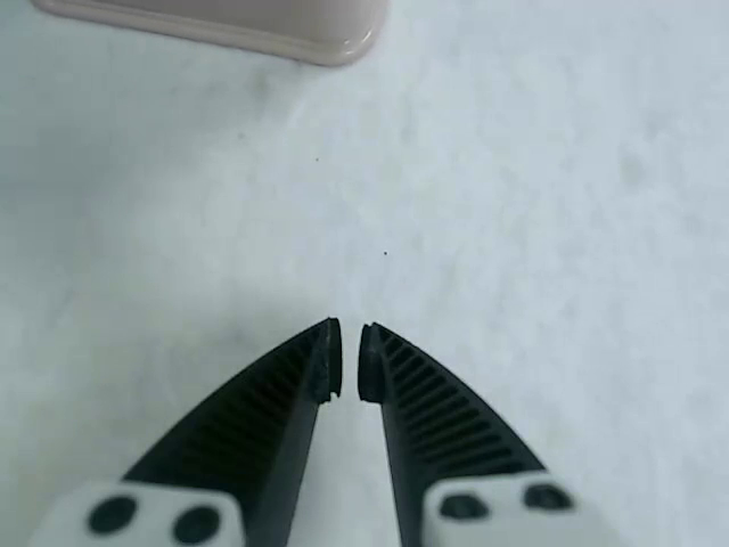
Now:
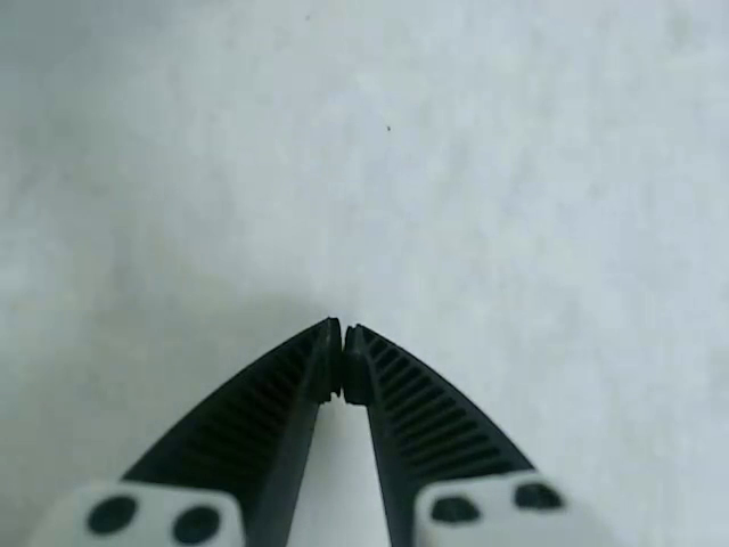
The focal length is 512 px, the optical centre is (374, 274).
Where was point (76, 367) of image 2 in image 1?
[95, 469]
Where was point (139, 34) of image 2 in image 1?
[174, 170]
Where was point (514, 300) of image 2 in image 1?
[503, 405]
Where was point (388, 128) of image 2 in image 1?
[387, 249]
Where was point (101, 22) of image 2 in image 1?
[142, 159]
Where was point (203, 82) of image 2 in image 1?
[227, 210]
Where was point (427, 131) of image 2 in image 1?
[421, 252]
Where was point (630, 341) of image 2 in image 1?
[612, 444]
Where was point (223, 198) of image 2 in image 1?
[240, 310]
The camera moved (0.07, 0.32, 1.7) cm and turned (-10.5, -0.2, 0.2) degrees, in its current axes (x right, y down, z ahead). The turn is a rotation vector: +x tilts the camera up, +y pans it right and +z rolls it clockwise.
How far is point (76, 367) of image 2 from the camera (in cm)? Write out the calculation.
Same point in image 1: (95, 469)
Lens distortion: small
Corrected for the turn = (95, 469) rotated by (10.5, 0.2, -0.2) degrees = (112, 368)
Shift in x = 112 − 76 = 36 px
Pixels from centre = 112 − 374 = -262 px
Depth = (focal length × move right − pixels from centre × move ahead) ÷ shift = (512 × 0.07 − (-262) × 1.7) ÷ 36 = (35.84 − (-445.4)) ÷ 36 = 481.24 ÷ 36 = 13.4 cm
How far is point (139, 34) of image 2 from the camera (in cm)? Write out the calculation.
Same point in image 1: (174, 170)
Lens distortion: small
Corrected for the turn = (174, 170) rotated by (10.5, 0.2, -0.2) degrees = (164, 68)
Shift in y = 68 − 34 = 34 px
Pixels from centre = 68 − 274 = -206 px
Depth = (focal length × move down − pixels from centre × move ahead) ÷ shift = (512 × 0.32 − (-206) × 1.7) ÷ 34 = (163.84 − (-350.2)) ÷ 34 = 514.04 ÷ 34 = 15.1 cm
